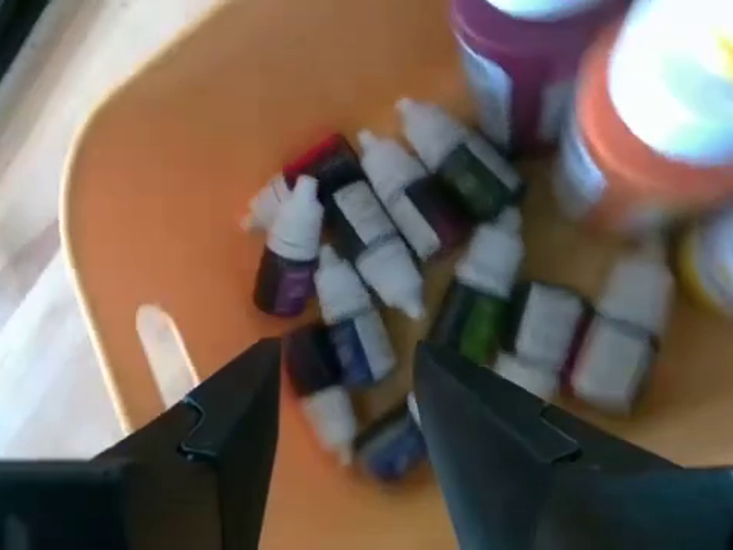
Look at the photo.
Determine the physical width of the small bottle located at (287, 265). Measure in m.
roughly 0.018 m

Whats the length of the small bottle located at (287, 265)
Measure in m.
roughly 0.048 m

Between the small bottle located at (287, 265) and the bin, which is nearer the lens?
the bin

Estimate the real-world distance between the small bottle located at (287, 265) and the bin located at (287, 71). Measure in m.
roughly 0.060 m

